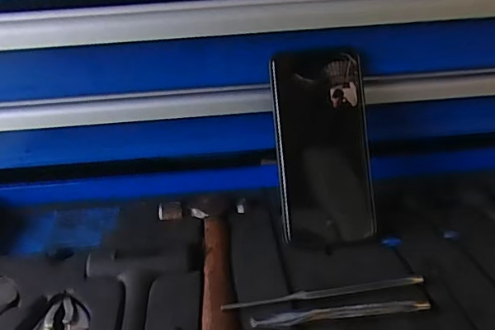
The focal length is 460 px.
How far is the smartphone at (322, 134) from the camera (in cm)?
39.9
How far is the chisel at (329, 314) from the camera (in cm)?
32.1
